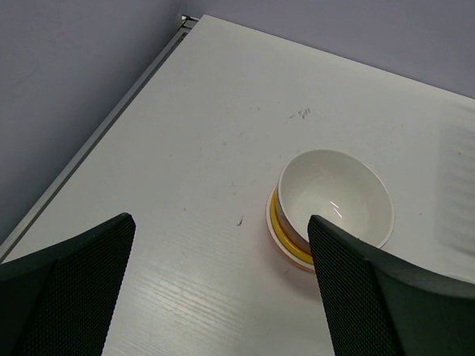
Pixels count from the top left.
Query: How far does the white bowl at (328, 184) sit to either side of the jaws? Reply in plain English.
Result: In the left-right direction, the white bowl at (328, 184) is displaced from the claw by 0.108 metres to the right.
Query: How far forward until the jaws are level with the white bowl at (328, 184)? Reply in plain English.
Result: The approach depth from the fingertips to the white bowl at (328, 184) is about 0.134 metres.
